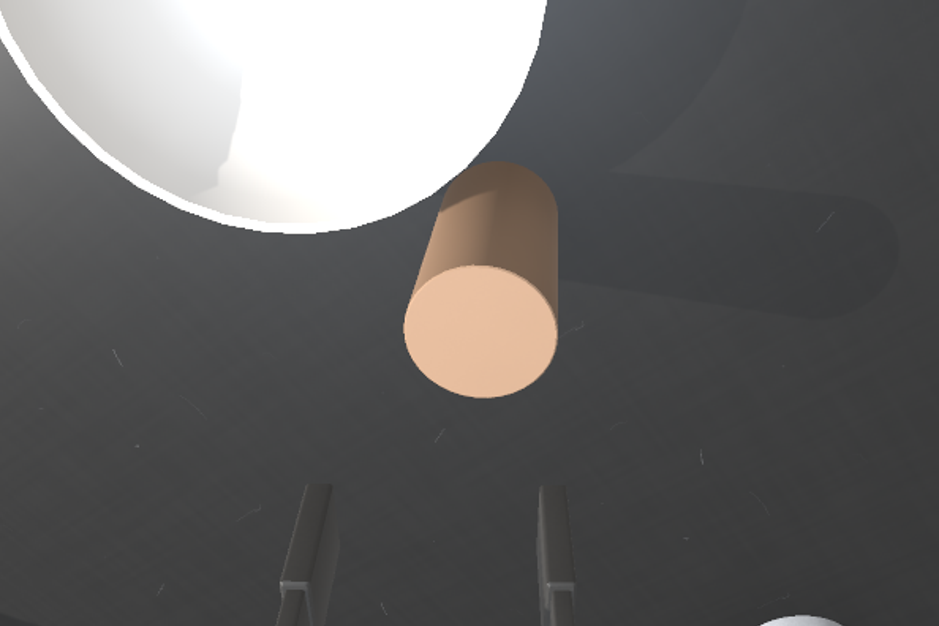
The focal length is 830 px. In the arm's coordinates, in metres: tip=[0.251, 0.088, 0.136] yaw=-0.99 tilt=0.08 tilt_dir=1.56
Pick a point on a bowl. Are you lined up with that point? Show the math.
Bowl: at (272, 54)
Spot straight below the gripper: (464, 364)
Gap right in the picture ≈ -0.065 m
Gap up in the picture ≈ 0.061 m
Picture right, in the arm's axes = (cos(yaw), sin(yaw)) = (cos(-0.99), sin(-0.99)) = (0.549, -0.836)
Picture up, in the arm's axes = (-sin(yaw), cos(yaw)) = (0.836, 0.549)
Move = gap right · picture right + gap up · picture up = -0.065 · (0.549, -0.836) + 0.061 · (0.836, 0.549) = (0.015, 0.088) m
New position = tip + move = (0.251, 0.088) + (0.015, 0.088) = (0.266, 0.176) m
Distance to move = √(0.015² + 0.088²) = 0.089 m
Lined up (within 0.02 m)? 0.089 ≥ 0.02, so no
